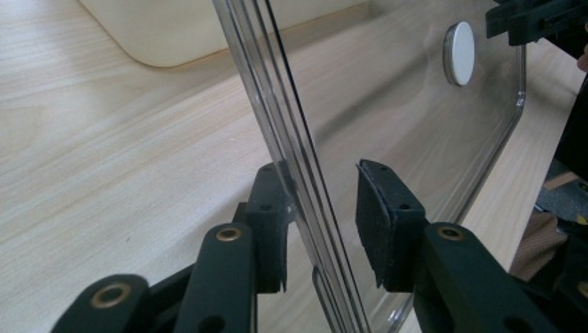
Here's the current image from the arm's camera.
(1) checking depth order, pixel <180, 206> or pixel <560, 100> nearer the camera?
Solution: pixel <180, 206>
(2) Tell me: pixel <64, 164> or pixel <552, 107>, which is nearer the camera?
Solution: pixel <64, 164>
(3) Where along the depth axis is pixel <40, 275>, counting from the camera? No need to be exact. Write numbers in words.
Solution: one hundred twenty-eight millimetres
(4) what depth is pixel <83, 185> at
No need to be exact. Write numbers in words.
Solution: one hundred fifty-two millimetres
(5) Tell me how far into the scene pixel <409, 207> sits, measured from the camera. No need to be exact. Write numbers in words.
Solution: seventy-eight millimetres
